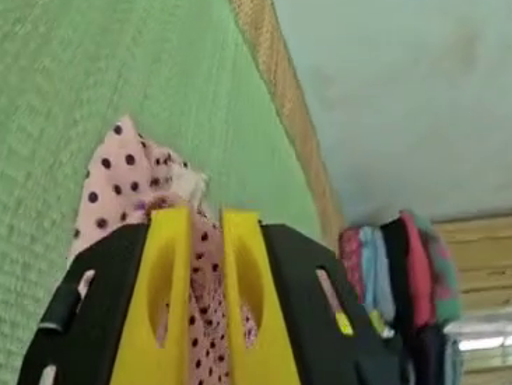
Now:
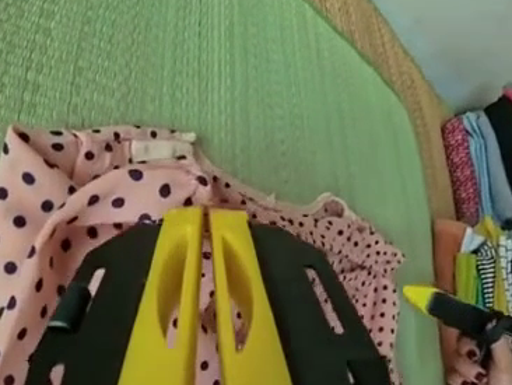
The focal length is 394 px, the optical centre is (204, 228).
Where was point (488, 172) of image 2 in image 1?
[375, 279]
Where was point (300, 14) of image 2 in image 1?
[267, 111]
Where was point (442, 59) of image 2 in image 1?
[352, 178]
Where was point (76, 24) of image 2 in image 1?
[150, 61]
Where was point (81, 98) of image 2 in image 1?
[146, 120]
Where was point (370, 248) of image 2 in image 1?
hidden
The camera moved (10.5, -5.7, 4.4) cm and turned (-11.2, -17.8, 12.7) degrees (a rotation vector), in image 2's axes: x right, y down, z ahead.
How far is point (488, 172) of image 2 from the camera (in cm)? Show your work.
Same point in image 1: (375, 279)
Lens distortion: too large to triangulate
Estimated depth ≈ 105.6 cm
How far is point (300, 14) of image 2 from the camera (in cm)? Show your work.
Same point in image 1: (267, 111)
Lens distortion: too large to triangulate
Estimated depth ≈ 52.8 cm
